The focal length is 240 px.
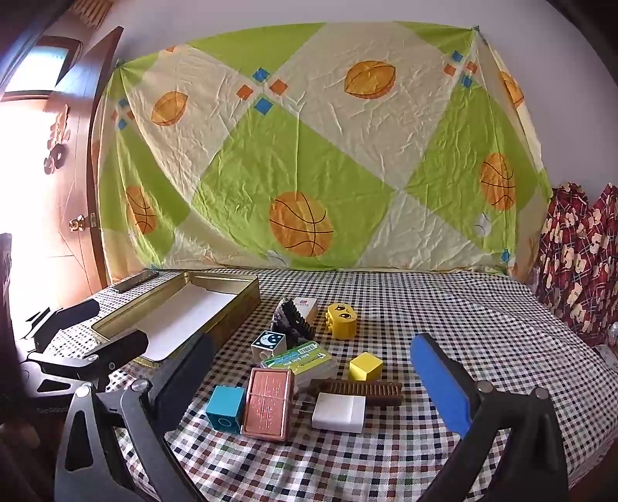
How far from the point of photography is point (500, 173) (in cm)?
44.7

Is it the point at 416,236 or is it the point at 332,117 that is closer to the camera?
the point at 332,117

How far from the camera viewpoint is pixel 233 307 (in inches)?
13.87

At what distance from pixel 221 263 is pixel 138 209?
335mm

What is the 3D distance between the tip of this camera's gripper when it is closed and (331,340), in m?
0.218

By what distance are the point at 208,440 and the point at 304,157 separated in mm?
546

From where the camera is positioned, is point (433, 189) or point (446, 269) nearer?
point (433, 189)

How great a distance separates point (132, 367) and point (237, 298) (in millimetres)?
198

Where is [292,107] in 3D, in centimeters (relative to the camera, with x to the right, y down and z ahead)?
(-4.5, -37.9, 47.4)

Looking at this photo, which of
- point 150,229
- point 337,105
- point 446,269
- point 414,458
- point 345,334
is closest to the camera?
point 414,458

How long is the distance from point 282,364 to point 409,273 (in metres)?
0.424

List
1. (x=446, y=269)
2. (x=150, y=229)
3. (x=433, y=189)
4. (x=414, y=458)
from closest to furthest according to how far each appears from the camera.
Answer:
(x=414, y=458) → (x=433, y=189) → (x=446, y=269) → (x=150, y=229)

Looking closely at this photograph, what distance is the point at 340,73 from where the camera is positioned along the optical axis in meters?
0.437

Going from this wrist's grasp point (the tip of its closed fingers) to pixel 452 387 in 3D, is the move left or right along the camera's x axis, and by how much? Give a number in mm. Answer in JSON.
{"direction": "right", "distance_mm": 50}

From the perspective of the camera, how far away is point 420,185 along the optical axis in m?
0.499

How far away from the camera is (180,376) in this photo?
0.073m

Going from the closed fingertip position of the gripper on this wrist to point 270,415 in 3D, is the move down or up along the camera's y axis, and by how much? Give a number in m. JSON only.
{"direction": "down", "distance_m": 0.097}

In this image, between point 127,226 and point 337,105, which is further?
point 127,226

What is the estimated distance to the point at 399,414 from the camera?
0.194 m

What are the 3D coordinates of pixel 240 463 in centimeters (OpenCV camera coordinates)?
(-6.1, 16.9, 14.3)

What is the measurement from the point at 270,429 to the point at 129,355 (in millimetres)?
131

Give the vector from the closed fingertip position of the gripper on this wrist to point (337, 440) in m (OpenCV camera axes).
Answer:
(0.022, 0.122, 0.043)

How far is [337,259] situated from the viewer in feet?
1.891

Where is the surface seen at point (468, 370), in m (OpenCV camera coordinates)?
(0.201, 0.134, 0.233)

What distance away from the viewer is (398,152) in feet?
1.589

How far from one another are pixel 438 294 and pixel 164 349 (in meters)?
0.515

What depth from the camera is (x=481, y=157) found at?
0.452 meters
